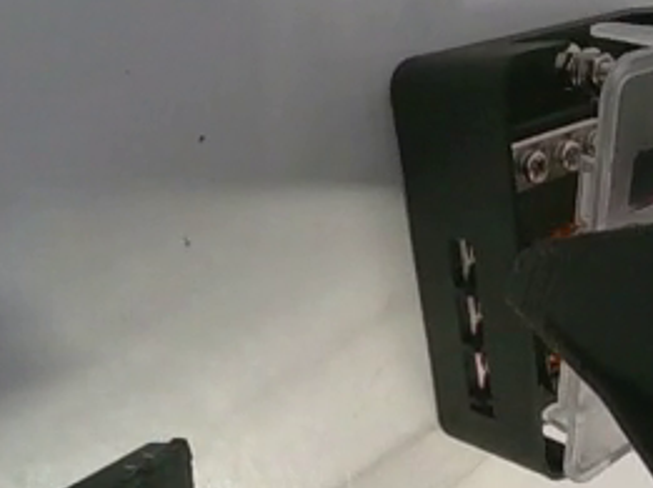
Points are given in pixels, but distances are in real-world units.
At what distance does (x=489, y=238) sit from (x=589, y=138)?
2.6cm

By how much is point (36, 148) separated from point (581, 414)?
0.11 m

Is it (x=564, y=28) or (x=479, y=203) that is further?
(x=564, y=28)

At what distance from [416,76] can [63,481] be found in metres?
0.10

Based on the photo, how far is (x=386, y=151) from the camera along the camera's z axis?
201 millimetres

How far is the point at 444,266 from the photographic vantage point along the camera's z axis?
20.0 centimetres

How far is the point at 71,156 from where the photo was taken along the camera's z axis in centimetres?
16.6

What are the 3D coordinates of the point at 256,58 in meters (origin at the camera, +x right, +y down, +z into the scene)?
(-0.011, -0.033, 0.182)

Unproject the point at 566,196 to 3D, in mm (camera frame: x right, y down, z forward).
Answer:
(45, -9, 181)

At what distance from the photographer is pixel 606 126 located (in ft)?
0.56

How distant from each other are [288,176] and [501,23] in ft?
0.20

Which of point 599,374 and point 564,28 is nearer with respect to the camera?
point 599,374

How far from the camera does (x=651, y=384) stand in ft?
0.48

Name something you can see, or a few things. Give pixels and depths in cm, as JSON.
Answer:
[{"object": "fuse box", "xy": [514, 233], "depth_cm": 17.9}]

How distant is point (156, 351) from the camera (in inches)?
7.04

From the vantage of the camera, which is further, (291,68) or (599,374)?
(291,68)

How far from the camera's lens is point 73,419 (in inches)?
6.74

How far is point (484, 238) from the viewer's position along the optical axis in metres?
0.19
